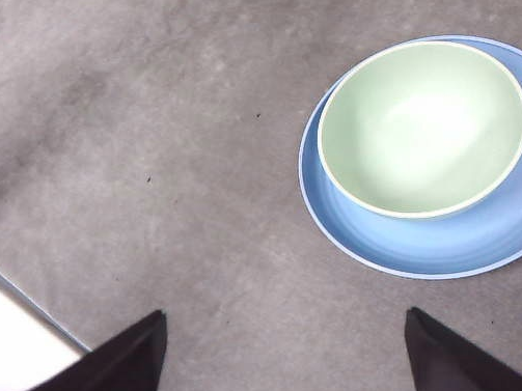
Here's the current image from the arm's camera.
(1) Is the bowl at (421, 127) on the gripper's right or left side?
Solution: right
(2) How far does the TCP still need to travel forward to reach the level of the bowl at (421, 127)?
Solution: 11.0 inches
